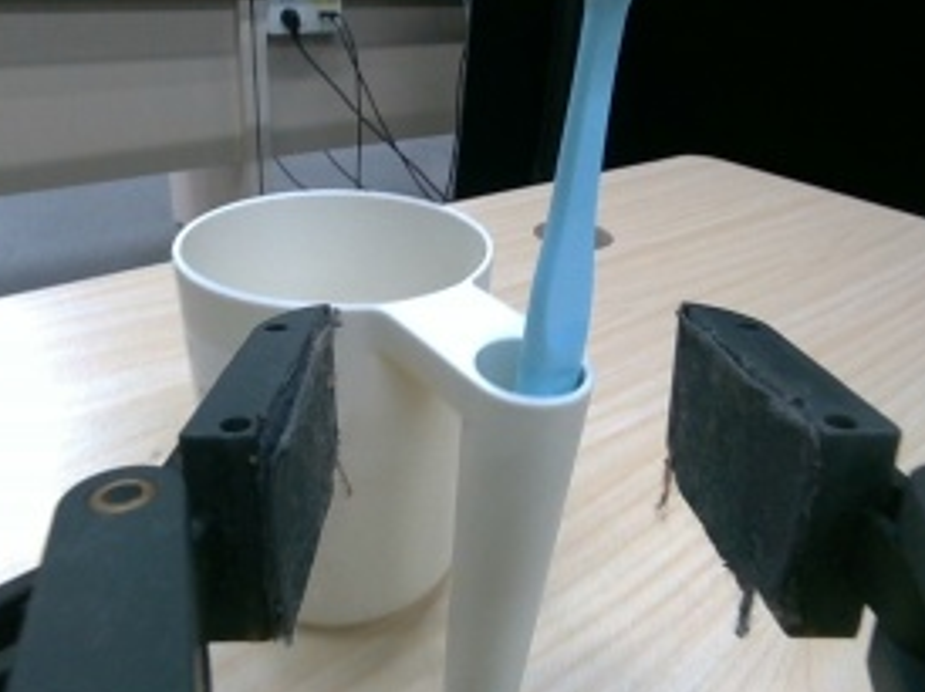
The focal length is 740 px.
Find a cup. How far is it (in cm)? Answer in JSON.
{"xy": [460, 484], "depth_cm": 14.0}
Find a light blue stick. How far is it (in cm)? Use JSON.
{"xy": [562, 302], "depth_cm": 11.9}
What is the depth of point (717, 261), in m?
0.434
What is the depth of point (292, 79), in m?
1.558
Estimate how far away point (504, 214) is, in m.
0.484
